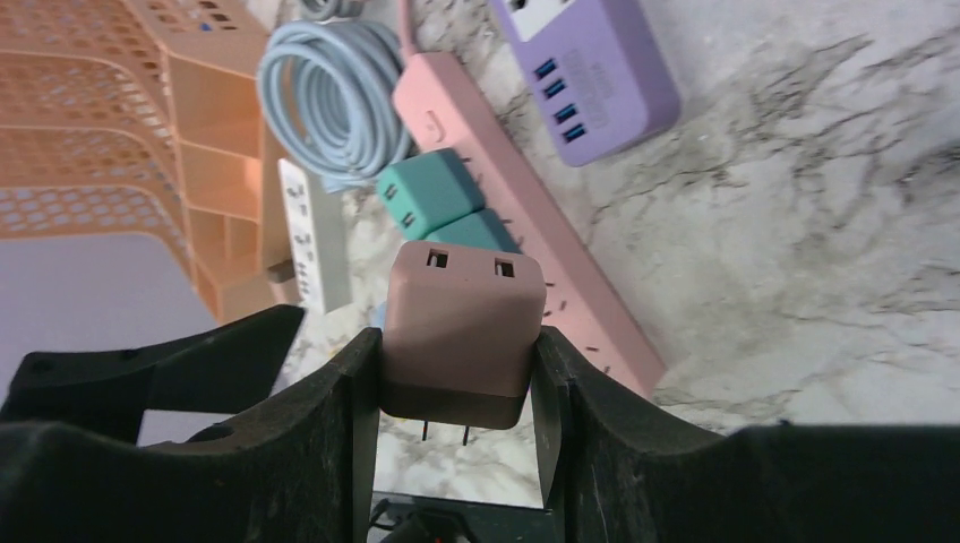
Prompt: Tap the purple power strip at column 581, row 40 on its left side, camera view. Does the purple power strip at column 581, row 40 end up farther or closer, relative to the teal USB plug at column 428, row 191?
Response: Farther.

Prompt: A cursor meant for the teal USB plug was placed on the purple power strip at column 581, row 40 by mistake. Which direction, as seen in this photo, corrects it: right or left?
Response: Left.

